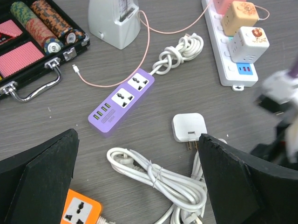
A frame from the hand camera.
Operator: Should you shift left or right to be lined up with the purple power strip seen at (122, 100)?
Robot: Left
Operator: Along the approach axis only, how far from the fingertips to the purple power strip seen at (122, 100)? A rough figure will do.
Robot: 188mm
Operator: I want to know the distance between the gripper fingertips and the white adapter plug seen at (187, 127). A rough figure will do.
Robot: 266mm
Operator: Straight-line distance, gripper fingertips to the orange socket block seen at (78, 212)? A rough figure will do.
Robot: 225mm
